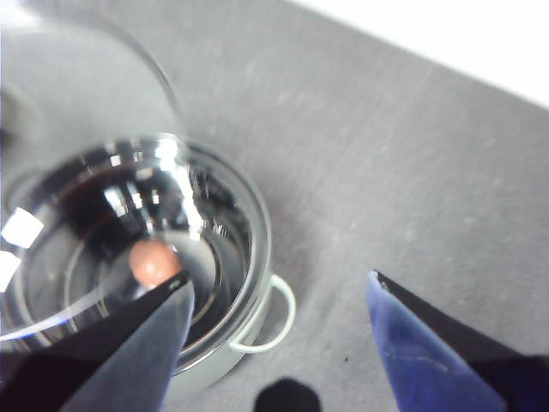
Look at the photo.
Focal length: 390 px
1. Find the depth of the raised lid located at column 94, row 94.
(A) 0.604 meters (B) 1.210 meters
A
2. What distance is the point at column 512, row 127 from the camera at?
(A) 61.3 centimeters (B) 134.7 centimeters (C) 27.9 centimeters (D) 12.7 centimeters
A
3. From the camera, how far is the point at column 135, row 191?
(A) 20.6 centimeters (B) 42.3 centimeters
B
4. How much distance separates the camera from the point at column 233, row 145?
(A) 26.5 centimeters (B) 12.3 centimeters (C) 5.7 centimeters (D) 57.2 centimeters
D
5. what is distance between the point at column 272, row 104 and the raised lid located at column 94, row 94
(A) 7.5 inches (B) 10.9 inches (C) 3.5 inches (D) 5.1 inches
B
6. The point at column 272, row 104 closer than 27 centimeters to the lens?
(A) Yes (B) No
B
